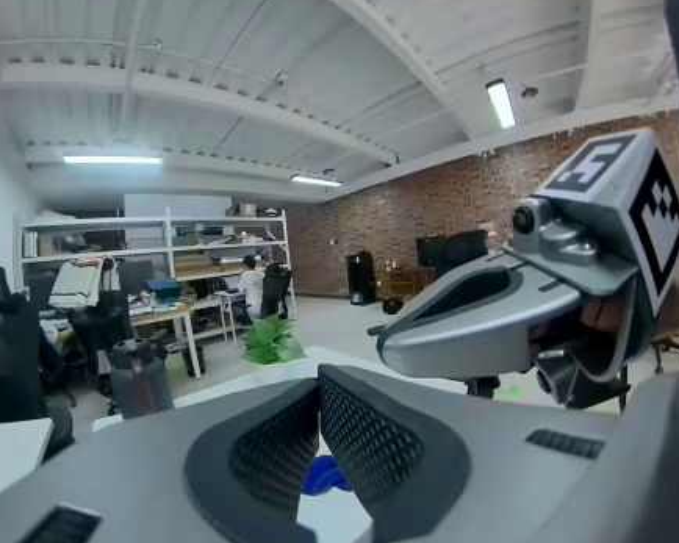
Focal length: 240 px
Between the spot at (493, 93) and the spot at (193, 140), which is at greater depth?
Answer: spot at (193, 140)
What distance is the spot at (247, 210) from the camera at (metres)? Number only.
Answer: 3.48
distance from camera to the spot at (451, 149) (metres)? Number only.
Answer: 3.64
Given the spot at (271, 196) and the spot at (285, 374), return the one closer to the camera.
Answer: spot at (285, 374)
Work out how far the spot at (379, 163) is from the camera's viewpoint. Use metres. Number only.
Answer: 4.57
